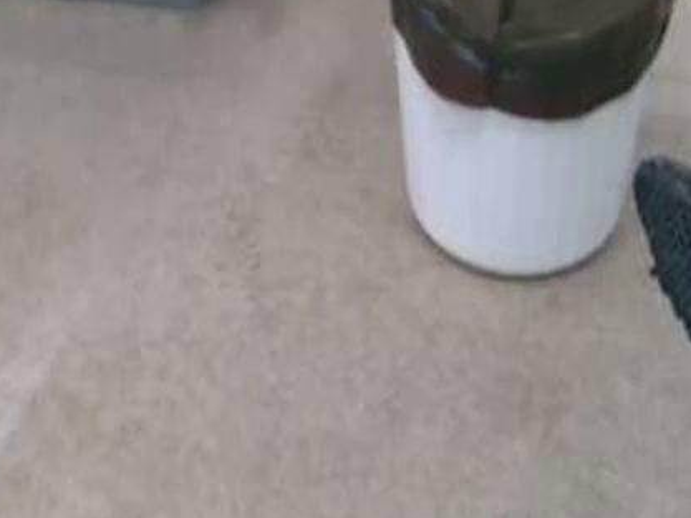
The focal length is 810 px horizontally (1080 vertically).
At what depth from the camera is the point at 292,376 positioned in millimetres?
684

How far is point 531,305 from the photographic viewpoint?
710 millimetres

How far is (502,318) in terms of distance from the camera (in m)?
0.704

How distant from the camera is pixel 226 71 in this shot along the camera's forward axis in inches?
39.35

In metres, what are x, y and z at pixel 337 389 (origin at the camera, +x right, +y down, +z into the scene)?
(-0.010, 0.079, 0.667)

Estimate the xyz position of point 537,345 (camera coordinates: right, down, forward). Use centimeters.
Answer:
(14.9, 5.0, 68.2)

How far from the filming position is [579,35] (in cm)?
61.4

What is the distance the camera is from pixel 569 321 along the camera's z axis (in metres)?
0.696

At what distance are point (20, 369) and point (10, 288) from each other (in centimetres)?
9.4

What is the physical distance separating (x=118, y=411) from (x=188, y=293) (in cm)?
12.3

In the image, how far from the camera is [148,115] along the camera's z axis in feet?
3.124

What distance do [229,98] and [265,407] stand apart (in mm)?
386

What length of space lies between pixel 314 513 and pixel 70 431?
0.209 m

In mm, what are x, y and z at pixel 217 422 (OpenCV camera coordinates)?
(-105, 99, 654)

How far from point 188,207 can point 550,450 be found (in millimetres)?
408

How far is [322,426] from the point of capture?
0.645m

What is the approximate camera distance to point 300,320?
0.729 metres

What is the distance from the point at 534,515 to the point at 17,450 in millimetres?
391
